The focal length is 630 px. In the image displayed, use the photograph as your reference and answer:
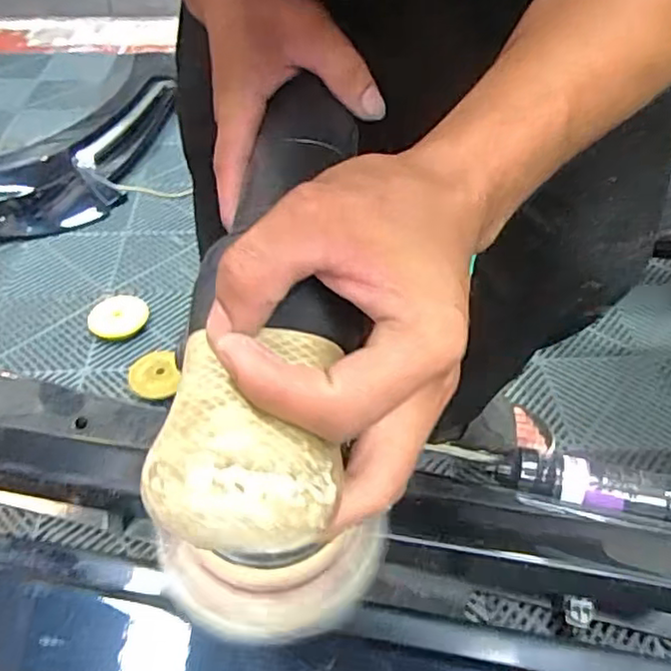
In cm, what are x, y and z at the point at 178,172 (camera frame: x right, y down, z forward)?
(-37.0, -38.4, 147.4)

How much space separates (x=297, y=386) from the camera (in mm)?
189

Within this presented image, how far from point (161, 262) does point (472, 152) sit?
3.665ft

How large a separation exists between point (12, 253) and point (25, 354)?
29.0 centimetres

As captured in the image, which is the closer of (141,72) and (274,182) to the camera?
(274,182)

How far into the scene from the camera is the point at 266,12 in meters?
0.343

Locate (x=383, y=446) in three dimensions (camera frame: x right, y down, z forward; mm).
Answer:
(17, 38, 214)

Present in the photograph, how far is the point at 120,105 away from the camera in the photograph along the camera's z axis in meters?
1.602

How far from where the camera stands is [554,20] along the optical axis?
0.900ft

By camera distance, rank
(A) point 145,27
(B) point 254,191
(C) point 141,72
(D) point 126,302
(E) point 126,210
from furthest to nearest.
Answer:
1. (A) point 145,27
2. (C) point 141,72
3. (E) point 126,210
4. (D) point 126,302
5. (B) point 254,191

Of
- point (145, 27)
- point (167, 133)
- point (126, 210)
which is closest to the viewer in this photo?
point (126, 210)

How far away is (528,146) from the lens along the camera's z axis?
9.74 inches

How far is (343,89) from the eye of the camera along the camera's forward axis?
35.0 cm

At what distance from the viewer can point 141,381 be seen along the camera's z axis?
1012 millimetres

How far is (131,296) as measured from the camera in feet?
3.828

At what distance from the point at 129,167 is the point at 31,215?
0.248 metres

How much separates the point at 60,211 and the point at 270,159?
3.746 feet

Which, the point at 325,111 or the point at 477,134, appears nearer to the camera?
the point at 477,134

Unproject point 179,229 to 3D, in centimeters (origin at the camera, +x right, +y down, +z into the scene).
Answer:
(-34.2, -23.2, 137.1)

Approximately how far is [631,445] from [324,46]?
0.857m

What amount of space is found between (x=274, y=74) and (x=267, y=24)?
0.026 metres

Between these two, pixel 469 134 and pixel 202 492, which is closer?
pixel 202 492

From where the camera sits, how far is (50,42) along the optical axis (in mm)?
2012
